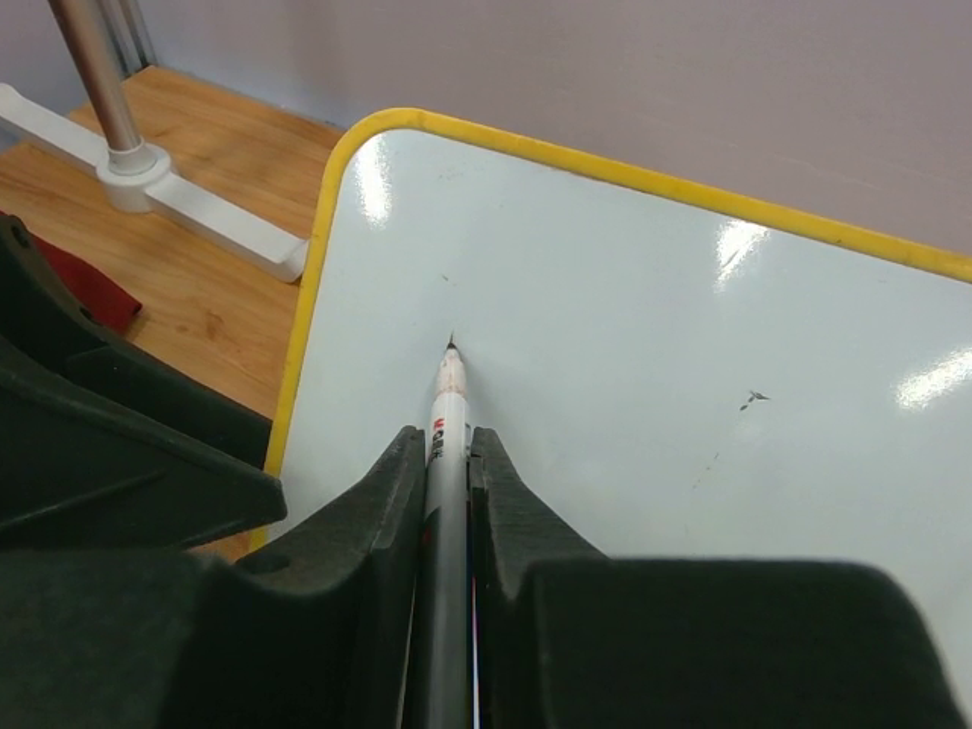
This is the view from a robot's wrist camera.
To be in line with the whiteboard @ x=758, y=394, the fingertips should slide 8 cm right.
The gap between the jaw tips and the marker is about 7 cm.
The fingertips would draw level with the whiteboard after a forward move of 3 cm.
